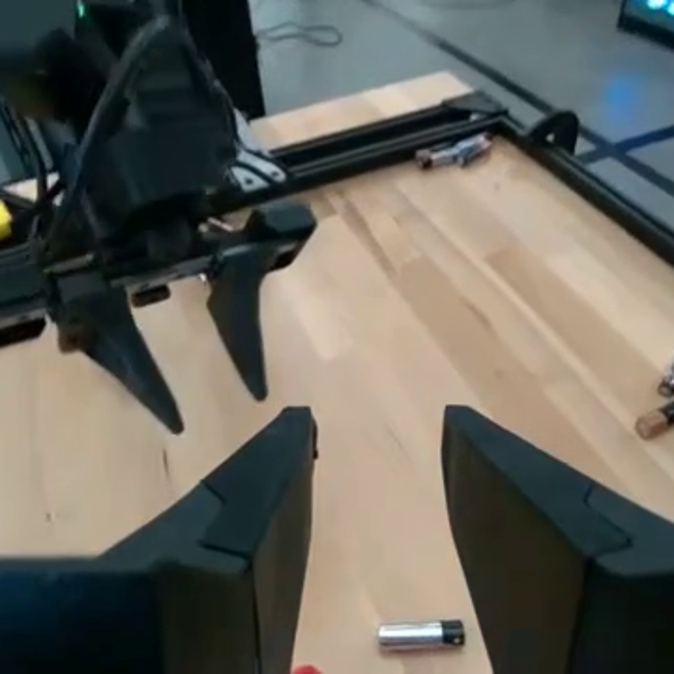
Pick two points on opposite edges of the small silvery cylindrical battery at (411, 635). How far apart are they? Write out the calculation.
Physical span ~ 4.8 cm
Edge pixels: (378, 638), (462, 632)
Span in pixels = sqrt((462 - 378)**2 + (638 - 632)**2) = 84 px
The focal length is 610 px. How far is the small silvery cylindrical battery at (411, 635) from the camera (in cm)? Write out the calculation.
Depth = focal length * physical span / span in pixels = 610 * 4.8 / 84 = 34.9 cm
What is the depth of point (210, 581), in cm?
4.0
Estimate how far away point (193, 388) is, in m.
0.507
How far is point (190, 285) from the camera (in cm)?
60.1
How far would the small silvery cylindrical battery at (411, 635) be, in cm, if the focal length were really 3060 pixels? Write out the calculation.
Depth = focal length * physical span / span in pixels = 3060 * 4.8 / 84 = 174.9 cm
